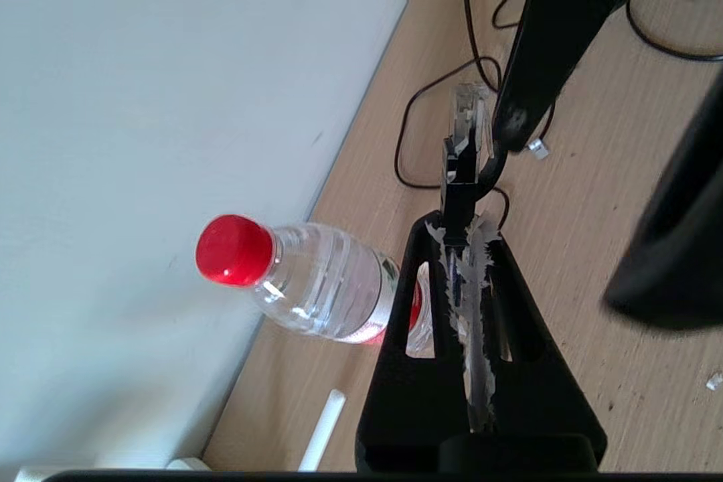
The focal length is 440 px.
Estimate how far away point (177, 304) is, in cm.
37.7
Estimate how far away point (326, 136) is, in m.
0.46
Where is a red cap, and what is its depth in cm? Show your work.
Position in the image: (235, 250)
Edges: (224, 284), (246, 218)
Size in the image = √((246 − 224)² + (284 − 218)²) = 70 px
True size ≈ 3.1 cm
Distance from the camera = focal length × true size / size in the image = 440 × 3.1 / 70 = 19.5 cm
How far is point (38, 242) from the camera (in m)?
0.28
